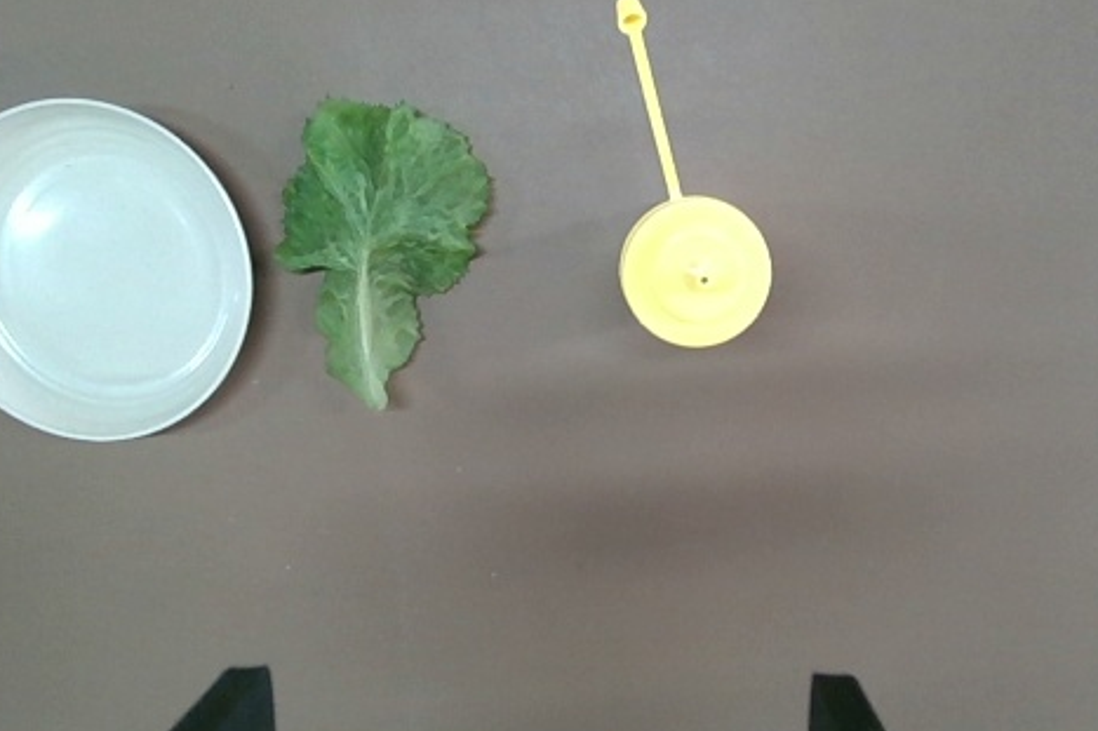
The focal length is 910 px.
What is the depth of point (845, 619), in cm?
56.8
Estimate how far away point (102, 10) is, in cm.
52.4
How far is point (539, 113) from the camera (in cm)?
52.6
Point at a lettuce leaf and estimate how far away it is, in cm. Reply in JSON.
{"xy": [386, 198], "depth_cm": 52.1}
